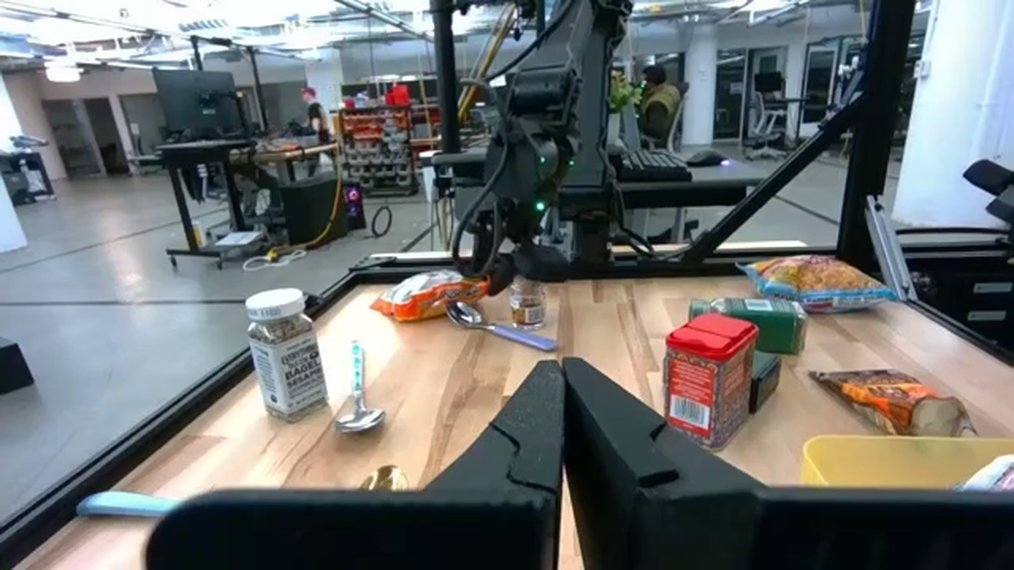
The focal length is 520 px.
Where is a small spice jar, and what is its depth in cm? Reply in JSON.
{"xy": [282, 338], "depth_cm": 42.7}
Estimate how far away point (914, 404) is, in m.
0.347
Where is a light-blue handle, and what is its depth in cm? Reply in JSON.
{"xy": [512, 333], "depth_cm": 57.8}
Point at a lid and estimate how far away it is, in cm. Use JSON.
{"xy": [276, 303], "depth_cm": 42.2}
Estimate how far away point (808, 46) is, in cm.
433.9
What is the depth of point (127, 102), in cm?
510.3
